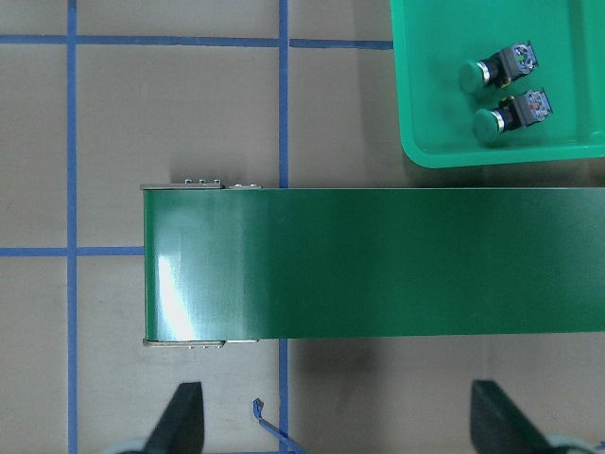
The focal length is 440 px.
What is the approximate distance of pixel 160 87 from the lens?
499 millimetres

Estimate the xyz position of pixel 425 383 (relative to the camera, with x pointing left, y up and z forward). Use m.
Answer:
(-0.140, -0.185, 0.514)

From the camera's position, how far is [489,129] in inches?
19.43

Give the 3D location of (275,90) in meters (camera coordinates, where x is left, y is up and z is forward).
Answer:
(0.036, 0.157, 0.505)

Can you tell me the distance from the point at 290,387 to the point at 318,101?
333 millimetres

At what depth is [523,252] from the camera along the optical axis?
0.445m

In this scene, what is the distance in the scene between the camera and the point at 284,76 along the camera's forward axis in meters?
0.506

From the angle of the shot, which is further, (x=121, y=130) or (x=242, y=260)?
(x=121, y=130)

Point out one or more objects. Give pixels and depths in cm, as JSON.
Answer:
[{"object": "green tray", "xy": [435, 114], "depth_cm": 51.3}, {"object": "green-capped buttons", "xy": [498, 67], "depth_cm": 48.9}]

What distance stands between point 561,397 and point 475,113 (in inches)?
13.89

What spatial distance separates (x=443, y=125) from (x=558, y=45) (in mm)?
169

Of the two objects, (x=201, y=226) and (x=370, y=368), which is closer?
(x=201, y=226)

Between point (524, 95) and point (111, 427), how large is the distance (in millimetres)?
599

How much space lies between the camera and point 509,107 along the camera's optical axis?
48.8 centimetres

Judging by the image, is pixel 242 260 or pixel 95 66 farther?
pixel 95 66

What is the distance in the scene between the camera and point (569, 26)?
0.519 metres

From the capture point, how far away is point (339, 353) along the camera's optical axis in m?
0.509

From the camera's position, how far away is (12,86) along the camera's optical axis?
0.491 metres
